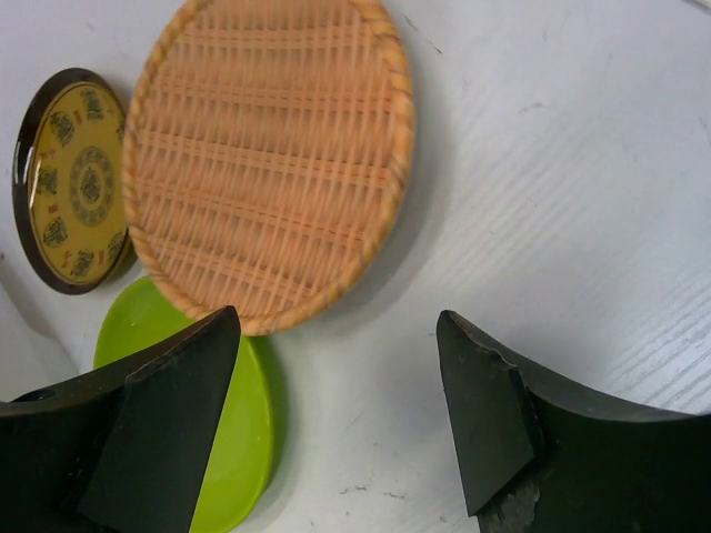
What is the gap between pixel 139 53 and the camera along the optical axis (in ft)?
0.91

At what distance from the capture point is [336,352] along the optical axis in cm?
21.1

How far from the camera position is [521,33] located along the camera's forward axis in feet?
0.54

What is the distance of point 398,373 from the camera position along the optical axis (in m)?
0.20

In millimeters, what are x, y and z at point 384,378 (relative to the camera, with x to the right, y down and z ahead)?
(13, 48, 199)

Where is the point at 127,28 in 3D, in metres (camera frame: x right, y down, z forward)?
(-0.150, -0.161, 0.282)

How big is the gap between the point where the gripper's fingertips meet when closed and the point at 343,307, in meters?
0.06

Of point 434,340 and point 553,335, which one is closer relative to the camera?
point 553,335

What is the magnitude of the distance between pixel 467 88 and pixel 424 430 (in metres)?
0.14

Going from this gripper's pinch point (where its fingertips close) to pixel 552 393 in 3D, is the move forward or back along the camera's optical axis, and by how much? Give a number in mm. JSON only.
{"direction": "back", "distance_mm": 71}

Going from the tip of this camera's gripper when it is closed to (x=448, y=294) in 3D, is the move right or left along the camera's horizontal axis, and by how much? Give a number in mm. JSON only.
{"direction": "right", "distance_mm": 45}

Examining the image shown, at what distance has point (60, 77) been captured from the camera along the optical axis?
0.29 m

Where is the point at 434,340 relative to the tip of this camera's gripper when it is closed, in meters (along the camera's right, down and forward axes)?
(0.040, 0.012, 0.037)

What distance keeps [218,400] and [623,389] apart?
138mm

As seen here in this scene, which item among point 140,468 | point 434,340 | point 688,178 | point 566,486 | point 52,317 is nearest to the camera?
point 566,486

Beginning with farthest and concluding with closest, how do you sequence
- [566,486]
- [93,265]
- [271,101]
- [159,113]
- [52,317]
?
[52,317] > [93,265] > [159,113] > [271,101] > [566,486]

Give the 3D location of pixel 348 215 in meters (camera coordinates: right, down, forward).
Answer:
(-0.003, -0.024, 0.183)

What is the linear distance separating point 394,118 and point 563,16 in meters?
0.07

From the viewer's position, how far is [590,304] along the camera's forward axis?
157 mm

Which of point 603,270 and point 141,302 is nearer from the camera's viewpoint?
point 603,270

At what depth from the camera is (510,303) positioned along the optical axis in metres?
0.17

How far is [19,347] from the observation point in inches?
12.12

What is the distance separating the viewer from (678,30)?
142mm

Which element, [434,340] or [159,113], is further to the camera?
[159,113]

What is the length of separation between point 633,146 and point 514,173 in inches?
1.57

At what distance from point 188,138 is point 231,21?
62mm

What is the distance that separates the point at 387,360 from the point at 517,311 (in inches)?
2.42
